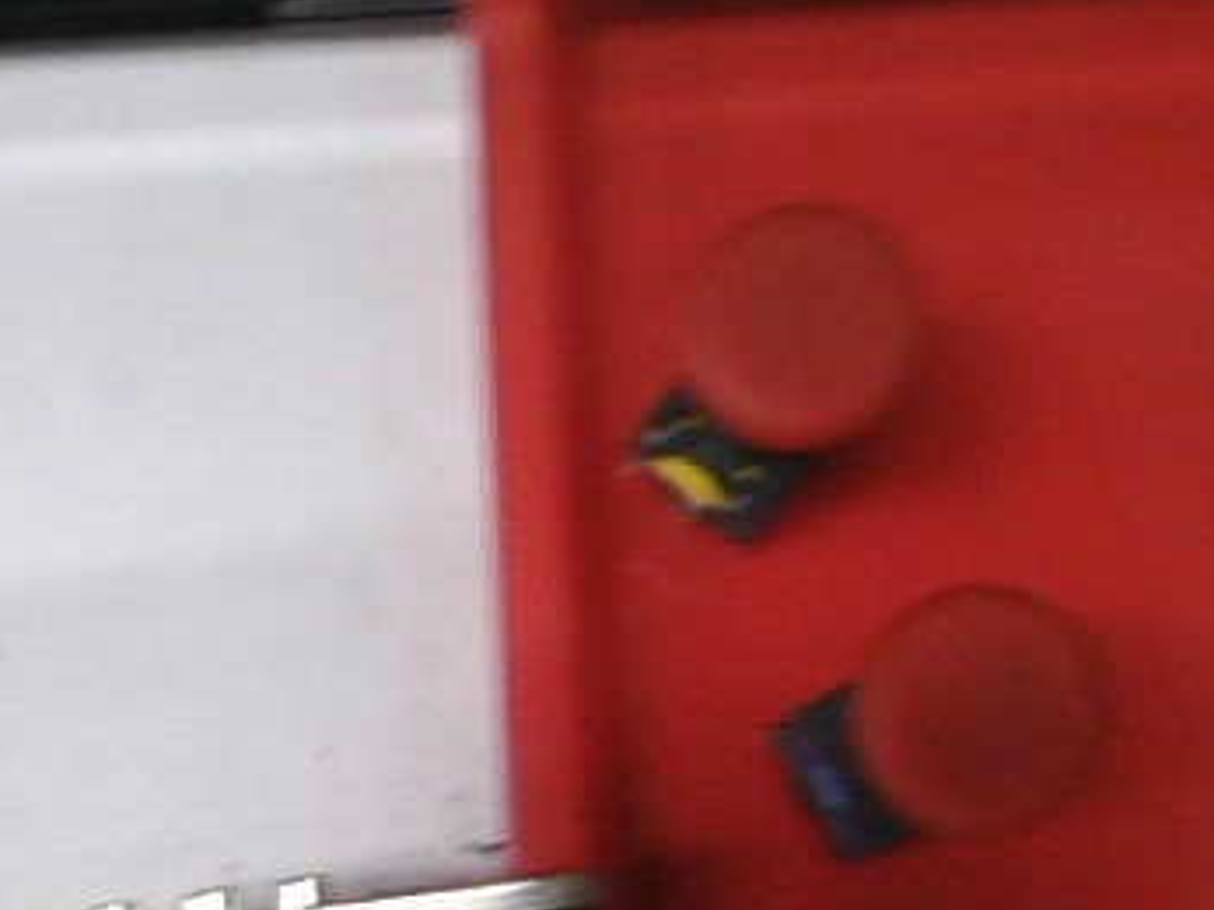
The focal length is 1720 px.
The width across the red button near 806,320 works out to 37 millimetres.
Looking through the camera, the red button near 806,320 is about 261 millimetres away.
